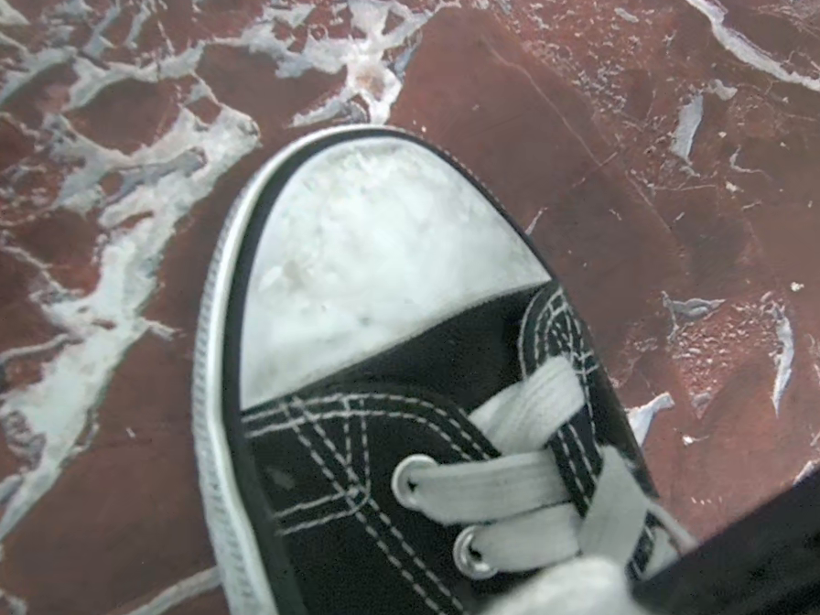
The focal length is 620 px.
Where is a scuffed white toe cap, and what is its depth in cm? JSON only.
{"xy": [385, 245], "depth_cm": 12.5}
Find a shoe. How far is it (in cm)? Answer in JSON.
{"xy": [415, 444], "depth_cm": 11.7}
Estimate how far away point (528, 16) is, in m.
0.223
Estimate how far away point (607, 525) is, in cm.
10.9
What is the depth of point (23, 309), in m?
0.138
